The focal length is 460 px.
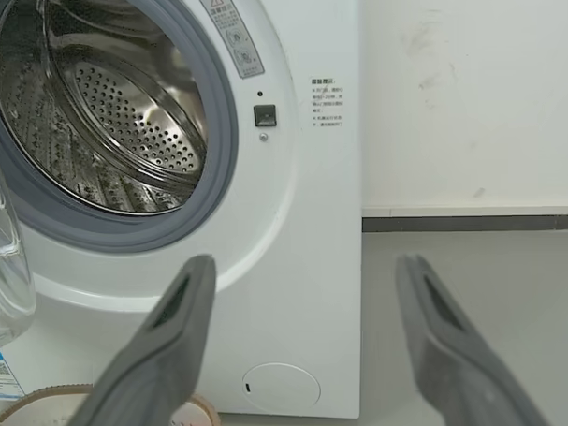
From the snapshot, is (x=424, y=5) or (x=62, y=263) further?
(x=424, y=5)

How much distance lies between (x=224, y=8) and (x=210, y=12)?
0.046 feet

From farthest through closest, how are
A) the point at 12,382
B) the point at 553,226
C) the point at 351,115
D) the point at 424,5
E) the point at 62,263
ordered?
the point at 553,226, the point at 424,5, the point at 12,382, the point at 62,263, the point at 351,115

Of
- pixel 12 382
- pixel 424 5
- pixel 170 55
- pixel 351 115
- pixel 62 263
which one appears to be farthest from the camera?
pixel 424 5

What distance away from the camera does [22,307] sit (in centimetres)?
34.8

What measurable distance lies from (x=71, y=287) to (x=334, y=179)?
38.9 cm

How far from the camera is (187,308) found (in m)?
0.094

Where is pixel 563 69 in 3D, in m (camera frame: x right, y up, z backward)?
(0.576, 0.296, -0.949)

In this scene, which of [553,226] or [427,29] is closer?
[427,29]

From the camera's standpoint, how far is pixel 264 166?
505 mm

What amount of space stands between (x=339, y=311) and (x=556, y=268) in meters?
0.673

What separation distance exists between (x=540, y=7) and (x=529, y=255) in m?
0.515

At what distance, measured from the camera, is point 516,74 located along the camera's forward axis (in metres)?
0.965

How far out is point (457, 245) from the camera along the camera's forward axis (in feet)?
3.580

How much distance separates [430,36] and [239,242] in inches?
26.07

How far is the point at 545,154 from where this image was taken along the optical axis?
3.377ft

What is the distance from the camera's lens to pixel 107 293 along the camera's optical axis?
61.8 centimetres

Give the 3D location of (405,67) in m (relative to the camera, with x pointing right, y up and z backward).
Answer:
(0.254, 0.304, -0.987)

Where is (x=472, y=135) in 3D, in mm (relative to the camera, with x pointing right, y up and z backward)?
(417, 173, -1031)

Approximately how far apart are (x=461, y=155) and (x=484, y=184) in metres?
0.094

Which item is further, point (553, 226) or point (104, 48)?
point (553, 226)

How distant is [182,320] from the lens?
0.298ft

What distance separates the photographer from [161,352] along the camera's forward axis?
3.31 inches
